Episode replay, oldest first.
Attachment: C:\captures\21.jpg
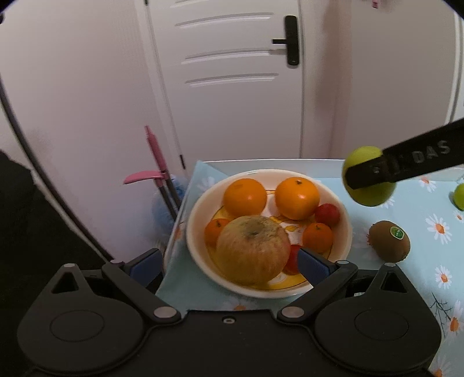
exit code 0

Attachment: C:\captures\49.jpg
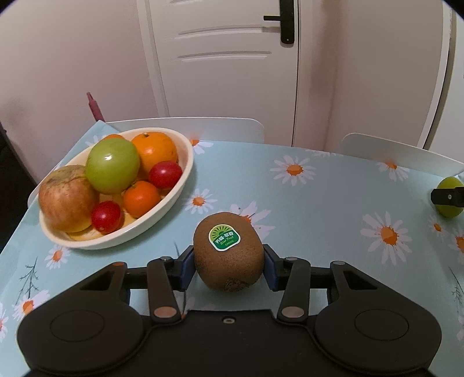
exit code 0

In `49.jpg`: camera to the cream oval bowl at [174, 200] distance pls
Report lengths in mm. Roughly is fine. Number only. 198
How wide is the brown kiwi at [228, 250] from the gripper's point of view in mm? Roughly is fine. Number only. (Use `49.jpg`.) 42
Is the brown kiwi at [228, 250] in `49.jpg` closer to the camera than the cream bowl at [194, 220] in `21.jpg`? yes
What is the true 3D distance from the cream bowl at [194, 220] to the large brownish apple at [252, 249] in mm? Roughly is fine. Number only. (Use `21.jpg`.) 107
